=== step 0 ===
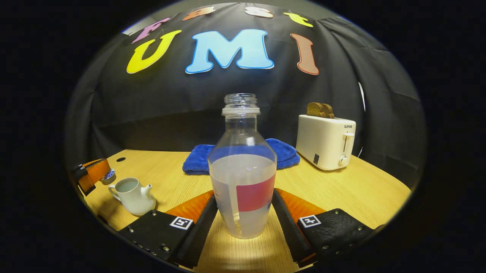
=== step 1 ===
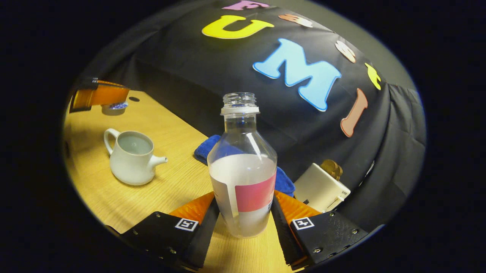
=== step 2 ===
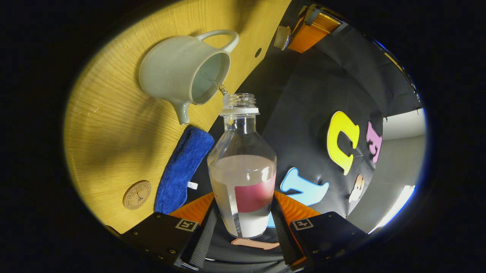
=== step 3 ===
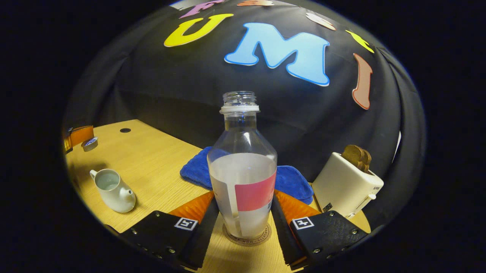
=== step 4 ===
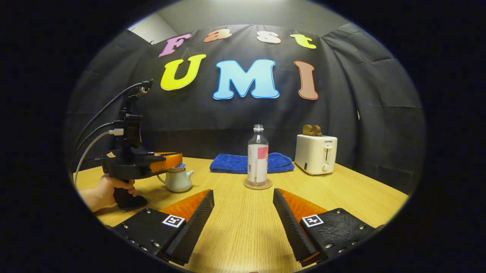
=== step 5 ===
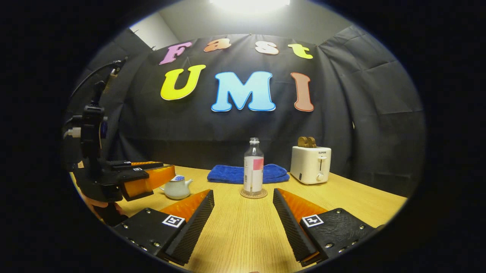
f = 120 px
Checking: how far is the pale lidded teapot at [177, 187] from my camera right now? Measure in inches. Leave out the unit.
10.5

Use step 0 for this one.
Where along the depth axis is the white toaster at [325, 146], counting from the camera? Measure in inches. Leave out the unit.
10.4

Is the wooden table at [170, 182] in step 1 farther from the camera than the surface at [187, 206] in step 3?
yes

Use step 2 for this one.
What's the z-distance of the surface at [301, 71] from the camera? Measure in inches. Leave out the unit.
16.9

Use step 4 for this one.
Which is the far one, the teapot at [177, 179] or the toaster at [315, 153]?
toaster

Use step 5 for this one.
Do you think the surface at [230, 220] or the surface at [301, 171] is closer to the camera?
surface at [230, 220]

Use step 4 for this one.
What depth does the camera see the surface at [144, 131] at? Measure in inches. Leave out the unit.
22.5

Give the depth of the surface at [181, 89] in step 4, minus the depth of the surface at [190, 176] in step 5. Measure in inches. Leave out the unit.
3.9

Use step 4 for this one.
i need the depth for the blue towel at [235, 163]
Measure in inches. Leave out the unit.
19.2

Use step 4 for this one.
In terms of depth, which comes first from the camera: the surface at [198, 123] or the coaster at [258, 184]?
coaster at [258, 184]

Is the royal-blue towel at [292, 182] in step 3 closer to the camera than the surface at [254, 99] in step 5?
yes

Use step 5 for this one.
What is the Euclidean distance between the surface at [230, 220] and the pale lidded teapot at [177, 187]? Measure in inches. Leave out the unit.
6.7

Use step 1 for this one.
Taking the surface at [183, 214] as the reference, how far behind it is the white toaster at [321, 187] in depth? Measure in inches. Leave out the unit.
8.3

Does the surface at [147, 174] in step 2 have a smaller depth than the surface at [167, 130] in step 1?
yes

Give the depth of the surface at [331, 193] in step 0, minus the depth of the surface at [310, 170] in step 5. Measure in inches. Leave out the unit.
-8.0

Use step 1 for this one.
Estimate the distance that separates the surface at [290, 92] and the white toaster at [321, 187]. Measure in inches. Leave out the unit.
15.7

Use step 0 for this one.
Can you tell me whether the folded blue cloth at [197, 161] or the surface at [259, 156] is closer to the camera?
surface at [259, 156]

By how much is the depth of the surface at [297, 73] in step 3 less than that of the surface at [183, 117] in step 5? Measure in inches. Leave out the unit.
13.0

